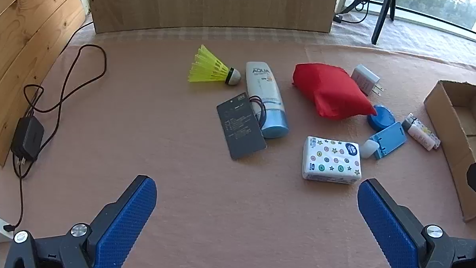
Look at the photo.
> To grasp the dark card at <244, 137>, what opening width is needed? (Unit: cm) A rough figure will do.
Approx. 5 centimeters
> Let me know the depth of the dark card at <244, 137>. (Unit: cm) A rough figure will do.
Approx. 32 centimeters
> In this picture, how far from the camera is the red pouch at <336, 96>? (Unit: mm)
Approx. 329 millimeters
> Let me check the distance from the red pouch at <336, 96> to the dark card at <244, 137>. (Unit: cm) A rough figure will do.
Approx. 14 centimeters
